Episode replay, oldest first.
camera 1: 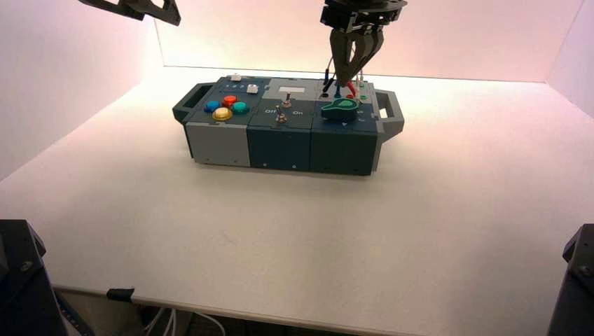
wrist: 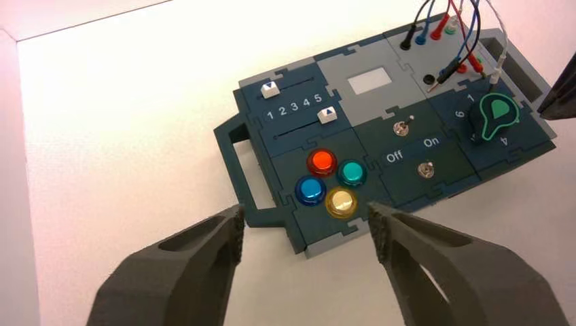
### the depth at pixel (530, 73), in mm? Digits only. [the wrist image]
353

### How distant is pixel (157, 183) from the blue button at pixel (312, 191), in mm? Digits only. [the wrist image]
226

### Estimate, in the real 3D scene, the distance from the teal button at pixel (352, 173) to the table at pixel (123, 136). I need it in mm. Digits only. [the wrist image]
334

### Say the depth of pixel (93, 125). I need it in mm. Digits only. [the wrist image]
434

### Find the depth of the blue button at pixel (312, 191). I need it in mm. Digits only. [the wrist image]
302

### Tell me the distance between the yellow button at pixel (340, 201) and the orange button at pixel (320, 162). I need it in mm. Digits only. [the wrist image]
45

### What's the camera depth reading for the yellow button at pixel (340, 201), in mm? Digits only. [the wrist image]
297

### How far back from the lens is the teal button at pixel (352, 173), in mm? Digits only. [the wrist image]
303

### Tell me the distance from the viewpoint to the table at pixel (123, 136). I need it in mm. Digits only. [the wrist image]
427

